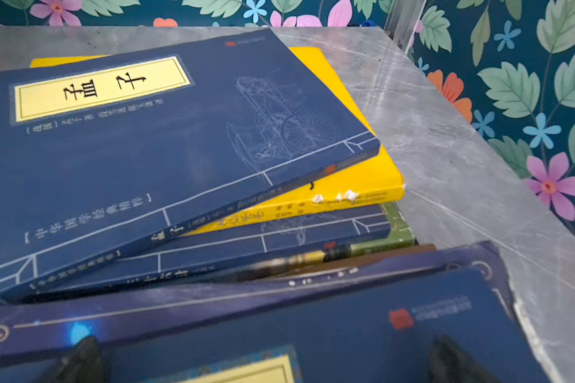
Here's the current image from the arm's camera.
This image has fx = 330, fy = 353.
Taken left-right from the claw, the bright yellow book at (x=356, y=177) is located 5 cm right.
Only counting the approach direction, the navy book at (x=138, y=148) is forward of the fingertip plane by 9 cm.
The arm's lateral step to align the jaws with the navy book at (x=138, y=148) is 6 cm left.
